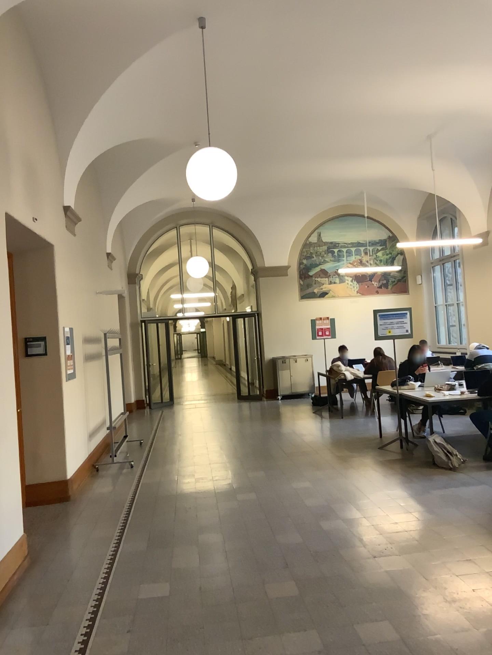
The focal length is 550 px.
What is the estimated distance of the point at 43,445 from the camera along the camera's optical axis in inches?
197

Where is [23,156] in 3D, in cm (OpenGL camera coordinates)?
(-186, 138, -459)

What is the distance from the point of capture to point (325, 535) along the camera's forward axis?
13.7ft

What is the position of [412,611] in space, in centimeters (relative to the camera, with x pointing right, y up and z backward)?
(92, -161, -301)

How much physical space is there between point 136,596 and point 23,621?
0.65 meters

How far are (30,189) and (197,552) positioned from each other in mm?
3310

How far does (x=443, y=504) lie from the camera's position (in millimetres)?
4695

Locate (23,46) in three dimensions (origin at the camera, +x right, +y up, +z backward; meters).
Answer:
(-1.99, 2.46, -4.89)

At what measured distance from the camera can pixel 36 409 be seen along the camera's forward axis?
4887 millimetres

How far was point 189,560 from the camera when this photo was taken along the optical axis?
386 centimetres

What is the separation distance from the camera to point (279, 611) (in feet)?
10.2

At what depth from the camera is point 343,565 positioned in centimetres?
361

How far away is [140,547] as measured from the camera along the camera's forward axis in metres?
4.13

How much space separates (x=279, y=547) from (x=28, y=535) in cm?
209

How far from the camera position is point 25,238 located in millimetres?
4785
